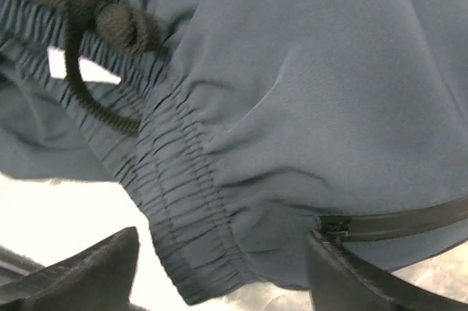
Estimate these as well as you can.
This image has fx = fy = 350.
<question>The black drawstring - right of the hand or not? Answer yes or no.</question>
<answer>no</answer>
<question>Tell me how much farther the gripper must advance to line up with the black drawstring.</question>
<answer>about 55 mm</answer>
